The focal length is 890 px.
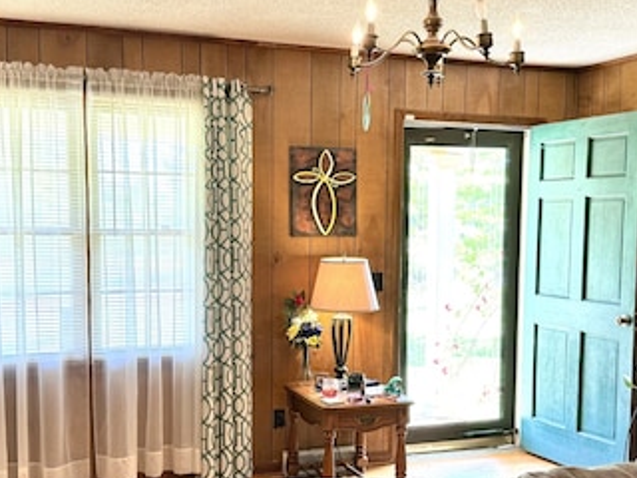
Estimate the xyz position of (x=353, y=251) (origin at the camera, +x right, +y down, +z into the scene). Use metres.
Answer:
(0.20, 0.08, 5.03)

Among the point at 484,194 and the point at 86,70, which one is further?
the point at 484,194

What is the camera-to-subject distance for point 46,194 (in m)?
4.31

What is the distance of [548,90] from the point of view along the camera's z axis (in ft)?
18.1

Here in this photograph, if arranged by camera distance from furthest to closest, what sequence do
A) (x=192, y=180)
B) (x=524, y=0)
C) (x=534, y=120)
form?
(x=534, y=120) → (x=192, y=180) → (x=524, y=0)

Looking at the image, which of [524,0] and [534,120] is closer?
[524,0]

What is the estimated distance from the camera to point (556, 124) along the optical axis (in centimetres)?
523

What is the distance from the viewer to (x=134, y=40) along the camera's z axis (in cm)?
454

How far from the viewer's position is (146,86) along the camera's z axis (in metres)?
4.49

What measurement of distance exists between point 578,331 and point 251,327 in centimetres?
187

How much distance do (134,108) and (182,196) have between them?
19.3 inches

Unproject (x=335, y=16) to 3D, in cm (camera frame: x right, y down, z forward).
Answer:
(8, -102, 418)

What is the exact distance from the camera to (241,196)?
4628 millimetres

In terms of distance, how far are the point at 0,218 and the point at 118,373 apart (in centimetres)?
95

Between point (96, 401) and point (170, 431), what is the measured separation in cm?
43

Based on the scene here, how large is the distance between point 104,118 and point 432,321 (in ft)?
7.74

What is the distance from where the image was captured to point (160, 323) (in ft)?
14.9

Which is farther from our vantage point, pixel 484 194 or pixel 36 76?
pixel 484 194

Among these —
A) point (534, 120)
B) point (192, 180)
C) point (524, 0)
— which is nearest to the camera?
point (524, 0)

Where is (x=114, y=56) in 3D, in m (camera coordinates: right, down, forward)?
(-1.02, -0.91, 4.51)

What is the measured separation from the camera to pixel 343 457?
502cm

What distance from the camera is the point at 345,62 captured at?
16.4ft

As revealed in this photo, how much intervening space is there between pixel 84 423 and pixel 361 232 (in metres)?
1.83
